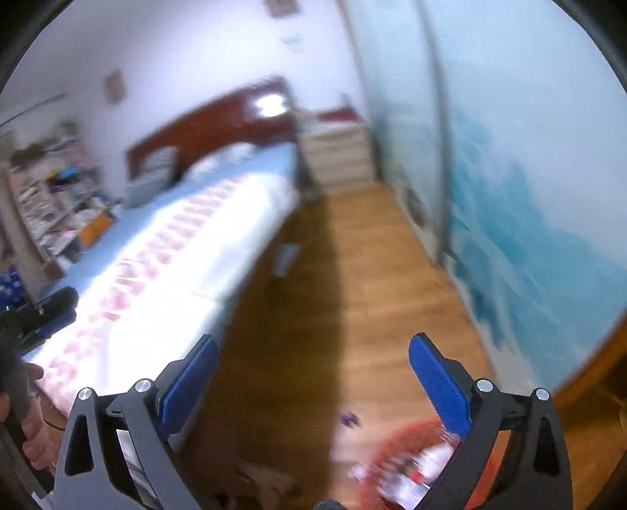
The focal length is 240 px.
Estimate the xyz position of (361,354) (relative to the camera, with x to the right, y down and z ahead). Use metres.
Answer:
(0.168, 0.304, 0.797)

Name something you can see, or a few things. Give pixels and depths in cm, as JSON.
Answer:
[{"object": "purple scrap", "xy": [350, 419], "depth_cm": 62.1}, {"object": "basket", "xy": [395, 439], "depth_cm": 35.4}]

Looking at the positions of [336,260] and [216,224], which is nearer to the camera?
[216,224]

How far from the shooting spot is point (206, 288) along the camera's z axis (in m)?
0.413

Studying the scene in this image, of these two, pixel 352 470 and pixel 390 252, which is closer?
pixel 352 470

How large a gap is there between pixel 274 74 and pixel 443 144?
1767 mm

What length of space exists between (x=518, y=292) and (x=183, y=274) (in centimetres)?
81.7

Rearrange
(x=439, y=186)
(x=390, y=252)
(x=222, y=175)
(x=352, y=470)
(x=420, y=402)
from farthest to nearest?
(x=222, y=175) → (x=390, y=252) → (x=439, y=186) → (x=420, y=402) → (x=352, y=470)

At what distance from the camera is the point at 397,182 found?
4.724 ft

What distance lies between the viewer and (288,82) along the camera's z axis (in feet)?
5.421

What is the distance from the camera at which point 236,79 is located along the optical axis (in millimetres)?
1606

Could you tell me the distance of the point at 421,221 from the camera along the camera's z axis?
1.118 metres

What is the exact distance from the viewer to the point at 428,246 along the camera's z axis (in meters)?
1.070

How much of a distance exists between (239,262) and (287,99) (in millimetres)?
1826

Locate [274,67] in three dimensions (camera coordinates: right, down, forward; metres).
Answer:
(-0.349, -1.768, 1.554)

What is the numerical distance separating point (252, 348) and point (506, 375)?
740 millimetres

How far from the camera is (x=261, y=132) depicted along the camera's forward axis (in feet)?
5.855

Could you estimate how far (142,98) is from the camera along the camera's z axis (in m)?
1.566
